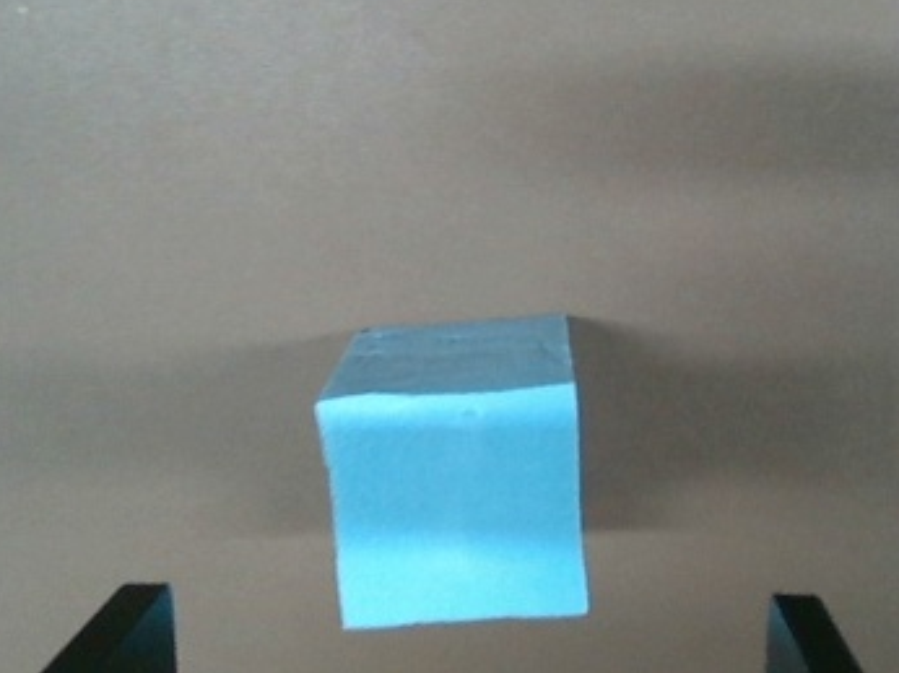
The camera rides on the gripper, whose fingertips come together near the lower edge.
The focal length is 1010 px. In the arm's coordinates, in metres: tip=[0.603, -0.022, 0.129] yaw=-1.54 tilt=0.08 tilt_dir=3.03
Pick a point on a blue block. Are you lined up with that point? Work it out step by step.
Blue block: at (450, 422)
Where the gripper would land: (494, 486)
Gap right in the image: about -0.011 m
Gap up in the image: about 0.016 m
Image right, in the arm's axes = (cos(yaw), sin(yaw)) = (cos(-1.54), sin(-1.54)) = (0.031, -1.000)
Image up, in the arm's axes = (-sin(yaw), cos(yaw)) = (1.000, 0.031)
Move = gap right * image right + gap up * image up = -0.011 * (0.031, -1.000) + 0.016 * (1.000, 0.031) = (0.016, 0.011) m
Target = tip + move = (0.603, -0.022) + (0.016, 0.011) = (0.619, -0.011) m
Distance to move = sqrt(0.016^2 + 0.011^2) = 0.019 m
Lined up (within 0.02 m)? 0.019 < 0.02, so yes
